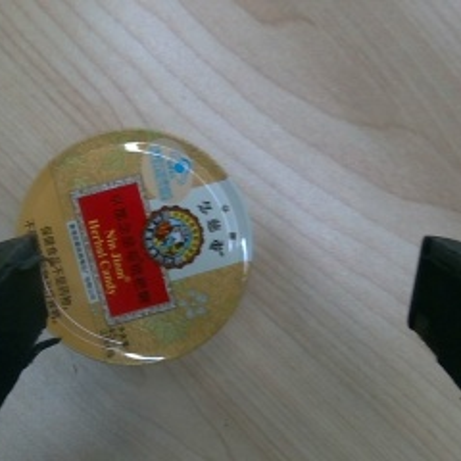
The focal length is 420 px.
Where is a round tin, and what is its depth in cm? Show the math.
Pixel: (135, 216)
Opposite edges: (106, 135), (173, 356)
Size in pixels = √((173 − 106)² + (356 − 135)²) = 231 px
Actual size ≈ 6.6 cm
Depth = focal length × actual size / size in pixels = 420 × 6.6 / 231 = 12.0 cm
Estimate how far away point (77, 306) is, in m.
0.120
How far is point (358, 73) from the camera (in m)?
0.146
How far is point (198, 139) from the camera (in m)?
0.143
